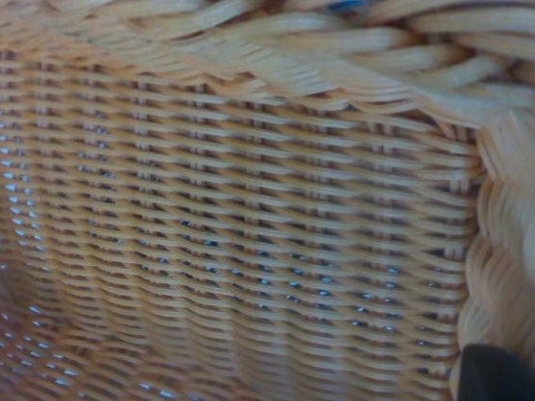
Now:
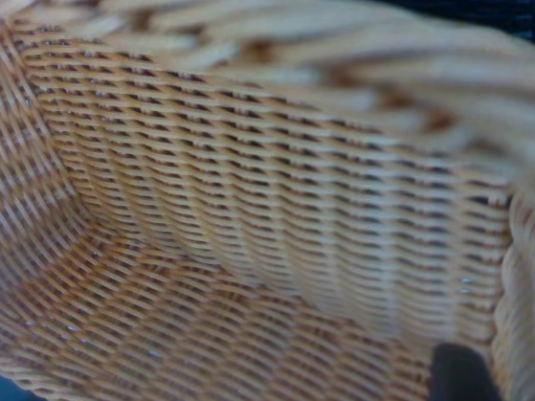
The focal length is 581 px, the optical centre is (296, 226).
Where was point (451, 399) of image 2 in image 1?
on the gripper
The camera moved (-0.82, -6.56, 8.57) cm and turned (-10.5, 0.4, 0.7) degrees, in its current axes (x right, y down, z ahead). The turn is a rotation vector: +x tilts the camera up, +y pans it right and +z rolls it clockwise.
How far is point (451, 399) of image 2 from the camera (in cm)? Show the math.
In image 1: it moves with the camera, so can't triangulate
Estimated depth ≈ 10.1 cm
